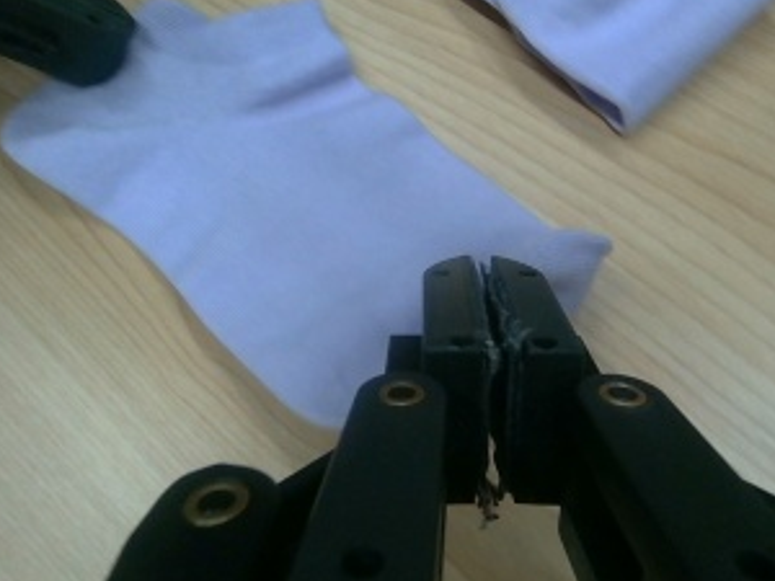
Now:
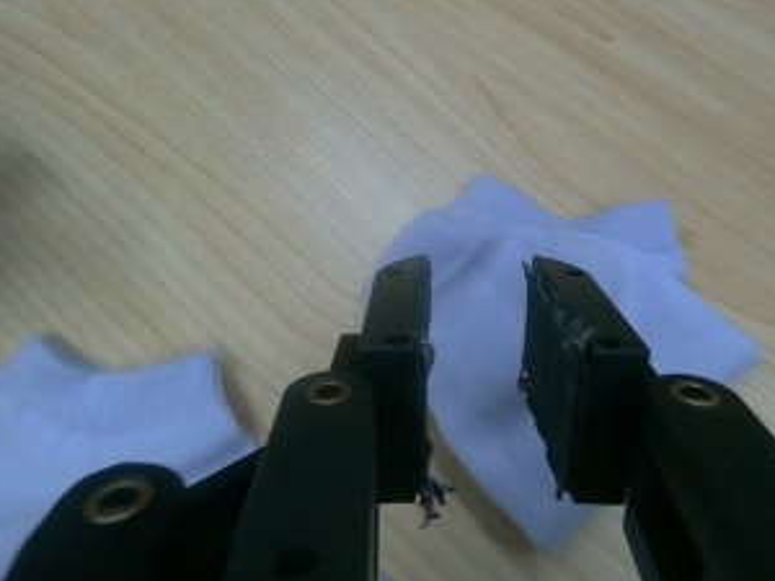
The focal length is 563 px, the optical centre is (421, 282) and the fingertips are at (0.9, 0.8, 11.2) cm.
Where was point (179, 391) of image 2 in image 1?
[291, 22]
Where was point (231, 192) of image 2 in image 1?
out of view
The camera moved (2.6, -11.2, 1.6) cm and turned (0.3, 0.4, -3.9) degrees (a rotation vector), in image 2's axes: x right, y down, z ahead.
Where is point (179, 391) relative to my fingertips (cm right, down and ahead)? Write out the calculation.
Same point in image 1: (291, 22)
Lens distortion: small
Without the rotation = (291, 22) rotated by (-0.3, -0.4, 3.9) degrees = (305, 17)
Shift in y = 17 - 391 = -374 px
Pixels from centre = 17 - 282 = -265 px
Depth = (focal length * move down - pixels from centre * move ahead) / shift = (563 * (-11.2) - (-265) * 1.6) / (-374) = (-6305.6 - (-424)) / (-374) = -5881.6 / (-374) = 15.7 cm
Right of the camera = (x - centre x) * depth / focal length = (179 - 421) * 15.7 / 563 = -6.7 cm
Down from the camera = (y - centre y) * depth / focal length = (391 - 282) * 15.7 / 563 = 3.0 cm
Offset = (right, down, depth) - fingertips = (-6.7, 3.0, 15.7) - (0.9, 0.8, 11.2) = (-7.6, 2.2, 4.5) cm
If I closed now, would that point be between the fingertips? no
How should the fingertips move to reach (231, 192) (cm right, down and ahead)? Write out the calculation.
Same point in image 1: out of view, so can't triangulate
Depth by eye ~ 19.4 cm
Right of the camera = (x - centre x) * depth / focal length = (231 - 421) * 19.4 / 563 = -6.5 cm
Down from the camera = (y - centre y) * depth / focal length = (192 - 282) * 19.4 / 563 = -3.1 cm
Offset = (right, down, depth) - fingertips = (-6.5, -3.1, 19.4) - (0.9, 0.8, 11.2) = (-7.4, -3.9, 8.2) cm
If I closed now, would that point be between the fingertips? no
